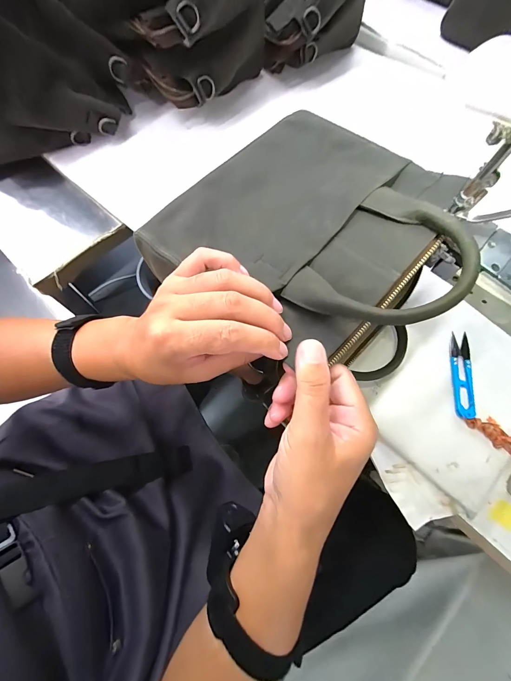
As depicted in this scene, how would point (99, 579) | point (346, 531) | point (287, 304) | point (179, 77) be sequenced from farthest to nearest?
point (346, 531) > point (179, 77) > point (99, 579) > point (287, 304)

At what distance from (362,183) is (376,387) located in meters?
0.21

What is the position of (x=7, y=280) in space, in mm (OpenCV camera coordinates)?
(-675, -164, 797)

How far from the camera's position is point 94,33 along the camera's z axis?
38.0 centimetres

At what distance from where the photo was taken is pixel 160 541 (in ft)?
1.17

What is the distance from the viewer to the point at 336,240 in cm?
25.1

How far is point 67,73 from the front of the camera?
400 millimetres

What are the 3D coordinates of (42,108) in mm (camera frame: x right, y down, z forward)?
(-291, -316, 400)

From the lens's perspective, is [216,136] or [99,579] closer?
[99,579]

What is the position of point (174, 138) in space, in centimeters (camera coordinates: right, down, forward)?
(-13.4, -33.5, 48.6)

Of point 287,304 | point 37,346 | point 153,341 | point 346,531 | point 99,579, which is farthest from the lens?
point 346,531

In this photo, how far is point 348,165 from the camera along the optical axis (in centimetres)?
28.3

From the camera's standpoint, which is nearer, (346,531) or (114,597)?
(114,597)

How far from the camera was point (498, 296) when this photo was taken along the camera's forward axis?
23.1 cm

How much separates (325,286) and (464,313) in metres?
0.24

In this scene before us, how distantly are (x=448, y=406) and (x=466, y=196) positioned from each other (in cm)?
21.5

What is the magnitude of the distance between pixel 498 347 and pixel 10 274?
1.06 meters

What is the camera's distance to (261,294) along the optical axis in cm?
21.1

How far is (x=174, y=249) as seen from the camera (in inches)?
10.09

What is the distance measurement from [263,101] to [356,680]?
3.228ft

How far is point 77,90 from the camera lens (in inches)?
16.64

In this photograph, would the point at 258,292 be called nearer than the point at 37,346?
Yes

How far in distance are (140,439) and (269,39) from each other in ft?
2.24
